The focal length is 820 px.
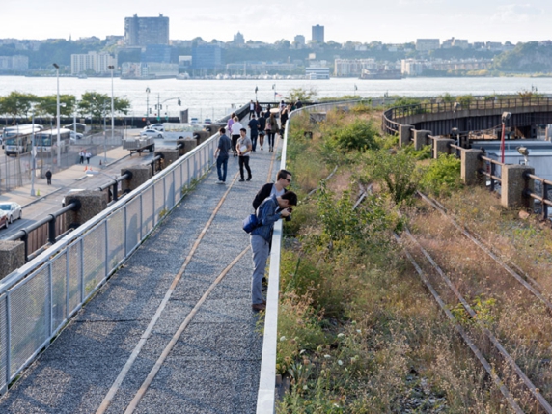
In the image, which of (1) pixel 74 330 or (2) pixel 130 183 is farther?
(2) pixel 130 183

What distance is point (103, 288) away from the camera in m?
12.7

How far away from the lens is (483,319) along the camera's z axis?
11499mm

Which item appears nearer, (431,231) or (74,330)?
(74,330)

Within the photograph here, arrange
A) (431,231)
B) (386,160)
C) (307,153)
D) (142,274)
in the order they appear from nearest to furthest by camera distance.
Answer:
(142,274) < (431,231) < (386,160) < (307,153)

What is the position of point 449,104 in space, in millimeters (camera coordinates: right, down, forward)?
(15023, -8872, 70850)

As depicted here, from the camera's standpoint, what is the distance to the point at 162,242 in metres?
16.0

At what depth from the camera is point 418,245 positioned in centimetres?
1698

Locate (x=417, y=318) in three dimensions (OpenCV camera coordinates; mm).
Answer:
(2113, 1673, 12214)

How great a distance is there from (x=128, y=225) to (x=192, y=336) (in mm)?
4563

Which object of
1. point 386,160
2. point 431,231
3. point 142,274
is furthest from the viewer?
point 386,160

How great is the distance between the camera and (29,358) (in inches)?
372

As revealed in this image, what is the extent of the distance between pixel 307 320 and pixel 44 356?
347 centimetres

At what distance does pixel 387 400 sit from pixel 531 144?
44.5 meters

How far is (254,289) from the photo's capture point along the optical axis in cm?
1143

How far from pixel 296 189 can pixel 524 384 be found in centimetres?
1220

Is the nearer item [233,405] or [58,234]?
[233,405]

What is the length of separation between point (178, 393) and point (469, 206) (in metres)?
15.0

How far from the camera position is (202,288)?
12.7 metres

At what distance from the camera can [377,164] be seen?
2380 cm

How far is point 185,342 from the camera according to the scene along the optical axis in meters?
10.3

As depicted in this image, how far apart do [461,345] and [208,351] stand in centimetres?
351

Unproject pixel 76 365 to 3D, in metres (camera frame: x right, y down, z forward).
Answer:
(-2.30, 1.83, 9.47)
